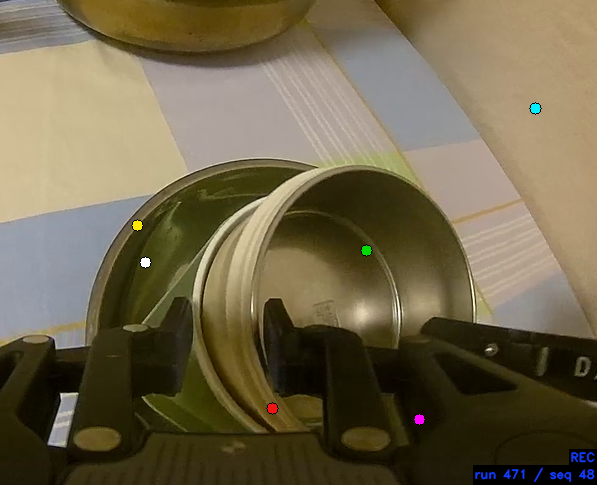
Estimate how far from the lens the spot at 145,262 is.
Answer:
approx. 9 inches
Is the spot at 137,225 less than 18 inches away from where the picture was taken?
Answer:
yes
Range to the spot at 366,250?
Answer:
approx. 8 inches
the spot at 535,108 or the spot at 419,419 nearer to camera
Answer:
the spot at 419,419
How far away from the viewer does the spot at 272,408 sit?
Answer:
approx. 5 inches
